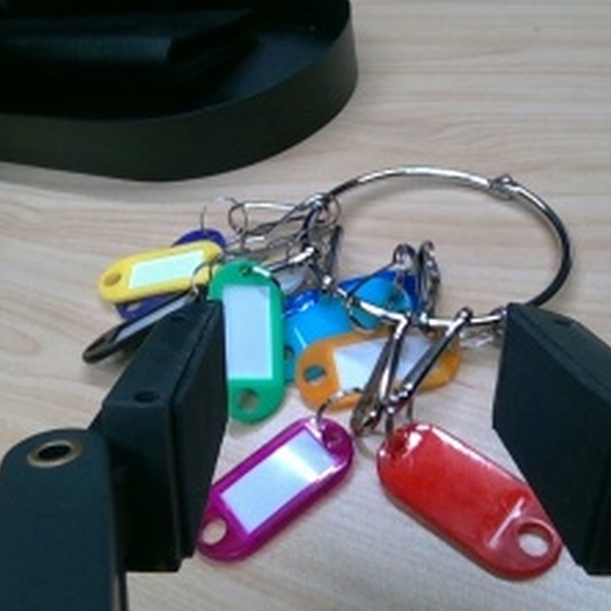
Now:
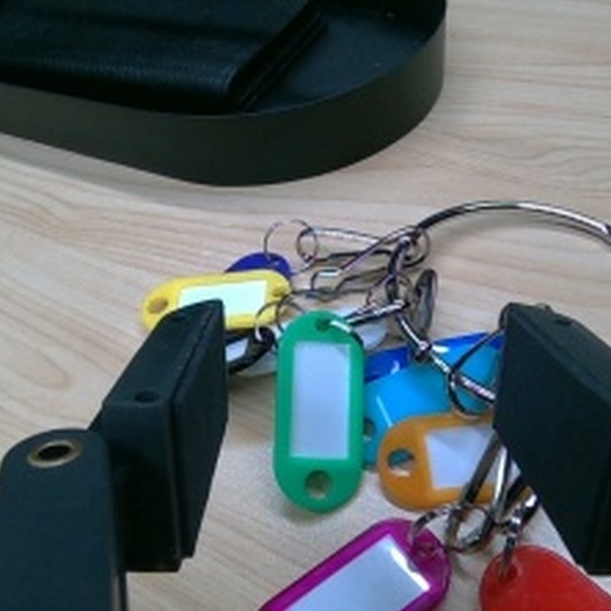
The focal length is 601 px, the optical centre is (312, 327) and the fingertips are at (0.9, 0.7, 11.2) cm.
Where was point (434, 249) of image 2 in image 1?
[345, 213]
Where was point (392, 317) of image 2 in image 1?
[305, 266]
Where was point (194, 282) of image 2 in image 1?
[142, 258]
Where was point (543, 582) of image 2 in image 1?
[424, 448]
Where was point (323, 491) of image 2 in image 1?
[252, 405]
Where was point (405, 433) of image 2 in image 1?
[317, 352]
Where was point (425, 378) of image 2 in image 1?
[331, 307]
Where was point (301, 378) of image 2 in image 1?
[231, 317]
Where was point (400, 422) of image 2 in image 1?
[312, 344]
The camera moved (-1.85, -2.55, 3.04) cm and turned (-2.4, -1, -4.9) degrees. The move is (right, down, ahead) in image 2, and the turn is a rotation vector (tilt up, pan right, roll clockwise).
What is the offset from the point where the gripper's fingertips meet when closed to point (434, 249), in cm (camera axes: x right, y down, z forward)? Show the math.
In image 1: (345, 213)
Lens distortion: small
With the camera's turn undone = (345, 213) rotated by (2.4, 1, 4.9) degrees = (367, 190)
Disparity in x = 367 - 434 = -67 px
Pixels from centre = 367 - 312 = 55 px
Depth = (focal length * move right - pixels from centre * move ahead) / disparity = (601 * (-1.85) - 55 * 3.04) / (-67) = (-1111.85 - 167.2) / (-67) = -1279.05 / (-67) = 19.1 cm
Right of the camera = (x - centre x) * depth / focal length = (434 - 312) * 19.1 / 601 = 3.9 cm
Down from the camera = (y - centre y) * depth / focal length = (249 - 327) * 19.1 / 601 = -2.5 cm
From the fingertips = (right, down, depth) - fingertips = (3.9, -2.5, 19.1) - (0.9, 0.7, 11.2) = (3.0, -3.2, 7.9) cm
Between the fingers? no
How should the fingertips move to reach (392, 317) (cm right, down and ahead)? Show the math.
In image 1: (305, 266)
Lens distortion: small
With the camera's turn undone = (305, 266) rotated by (2.4, 1, 4.9) degrees = (322, 241)
Disparity in y = 241 - 317 = -76 px
Pixels from centre = 241 - 327 = -86 px
Depth = (focal length * move down - pixels from centre * move ahead) / disparity = (601 * (-2.55) - (-86) * 3.04) / (-76) = (-1532.55 - (-261.44)) / (-76) = -1271.11 / (-76) = 16.7 cm
Right of the camera = (x - centre x) * depth / focal length = (392 - 312) * 16.7 / 601 = 2.2 cm
Down from the camera = (y - centre y) * depth / focal length = (317 - 327) * 16.7 / 601 = -0.3 cm
From the fingertips = (right, down, depth) - fingertips = (2.2, -0.3, 16.7) - (0.9, 0.7, 11.2) = (1.3, -1.0, 5.5) cm
Between the fingers? no
